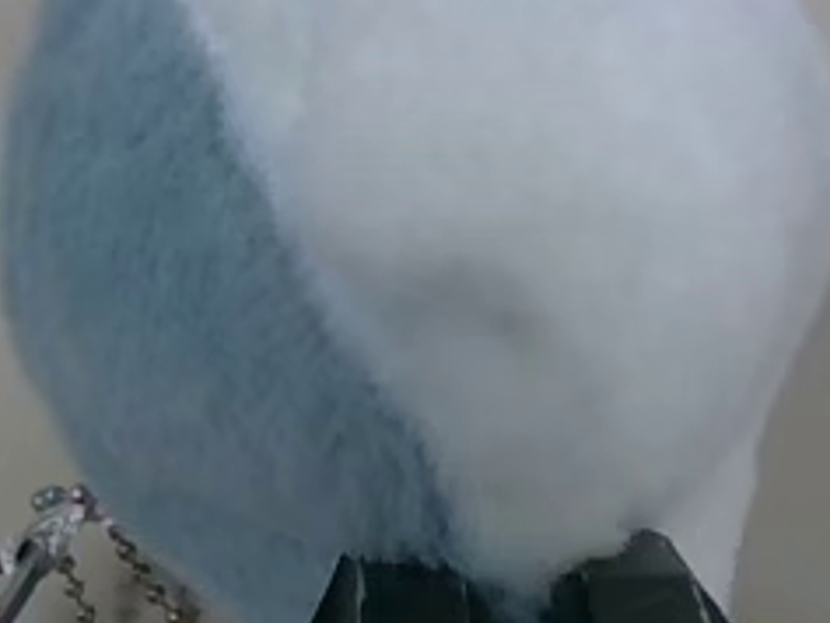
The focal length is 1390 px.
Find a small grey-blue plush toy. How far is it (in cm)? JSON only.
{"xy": [432, 162], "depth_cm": 7.7}
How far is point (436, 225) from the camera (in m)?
0.077
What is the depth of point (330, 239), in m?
0.078
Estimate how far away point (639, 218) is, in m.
0.078
